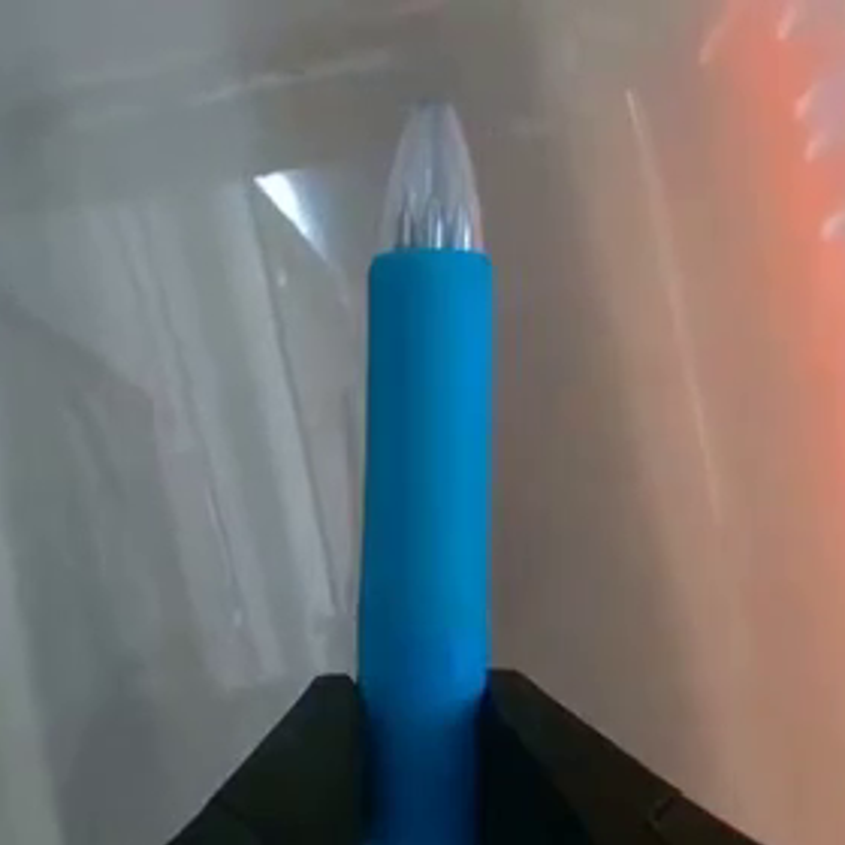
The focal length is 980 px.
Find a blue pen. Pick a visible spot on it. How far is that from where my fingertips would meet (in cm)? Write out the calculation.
Where the fingertips would meet: pixel (411, 711), depth ≈ 10.9 cm
Blue pen: pixel (430, 282), depth ≈ 9.5 cm
Forward = object depth − fingertip depth = 9.5 − 10.9 = -1.4 cm
Right of the fingertips ≈ 0.1 cm
Down from the fingertips ≈ -4.4 cm
Total distance = √(forward² + right² + down²) = √((-1.4)² + 0.1² + (-4.4)²) = 4.6 cm
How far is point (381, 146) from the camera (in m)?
0.14
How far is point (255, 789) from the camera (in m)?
0.07
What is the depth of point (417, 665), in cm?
9.7
